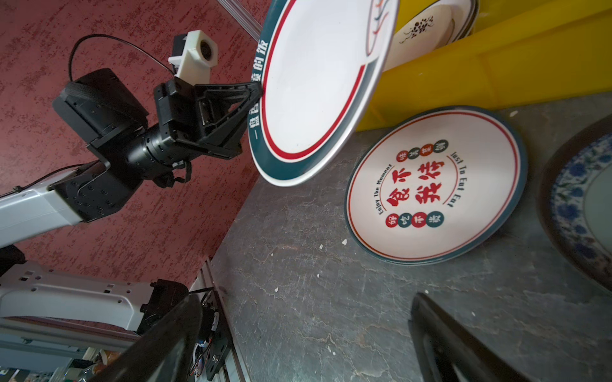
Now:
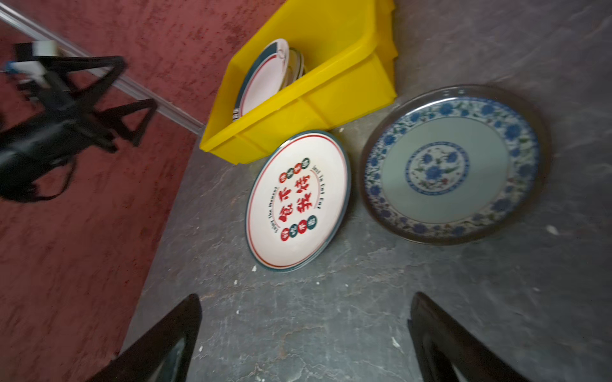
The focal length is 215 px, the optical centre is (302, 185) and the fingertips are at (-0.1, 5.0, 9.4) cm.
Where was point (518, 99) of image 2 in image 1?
out of view
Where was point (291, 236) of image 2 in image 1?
[400, 226]
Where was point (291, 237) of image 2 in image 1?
[399, 226]
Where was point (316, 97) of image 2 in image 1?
[497, 58]
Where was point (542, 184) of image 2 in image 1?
out of view
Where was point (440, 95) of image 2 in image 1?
out of view
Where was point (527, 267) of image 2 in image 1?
out of view
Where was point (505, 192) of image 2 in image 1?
out of view
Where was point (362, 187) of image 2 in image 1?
[545, 200]
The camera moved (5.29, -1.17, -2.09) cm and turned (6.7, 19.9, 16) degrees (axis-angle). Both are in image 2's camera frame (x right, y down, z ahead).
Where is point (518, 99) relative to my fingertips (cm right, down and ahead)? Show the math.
Match in image 1: out of view, so can't triangulate
Depth by eye: about 17.5 cm
Right of the camera: about 17.7 cm
Down from the camera: about -6.6 cm
Offset = (right, down, depth) - fingertips = (17.7, -6.6, 17.5) - (-0.1, 5.0, 9.4) = (17.8, -11.6, 8.1) cm
Between the fingers? no
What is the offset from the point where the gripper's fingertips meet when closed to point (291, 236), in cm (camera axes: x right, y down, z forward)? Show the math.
Match in image 1: (400, 226)
Lens distortion: small
Corrected for the turn = (400, 226) rotated by (-6.7, -19.9, -16) degrees = (331, 230)
Parallax in x = 331 - 291 = 40 px
Pixels from centre = 331 - 302 = 29 px
Depth = (focal length * move right - pixels from centre * move ahead) / parallax = (215 * 5.29 - 29 * (-2.09)) / 40 = (1137.35 - (-60.61)) / 40 = 1197.96 / 40 = 29.9 cm
Right of the camera: about -1.6 cm
Down from the camera: about 6.7 cm
Offset = (right, down, depth) - fingertips = (-1.6, 6.7, 29.9) - (-0.1, 5.0, 9.4) = (-1.5, 1.7, 20.5) cm
Between the fingers? no
